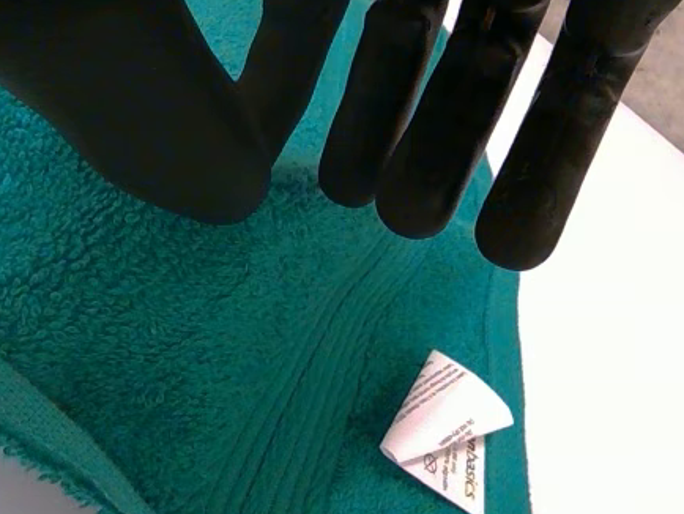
Prompt: For this image, determine the depth of the spot at [656, 464].
Response: 290 millimeters

Prompt: What distance separates the spot at [618, 246] from the camera?
Response: 400 millimeters

Prompt: If you measured from the camera, how much farther would the spot at [676, 361] be than the spot at [631, 513]?
Response: 80 millimeters

Prompt: From the camera, how far is the spot at [676, 161]?
Response: 543 millimeters

Prompt: Give me the direct distance from the spot at [656, 464] to the spot at [618, 246].
Response: 154 millimeters

Prompt: Give me the depth of the spot at [650, 399].
Response: 315 millimeters

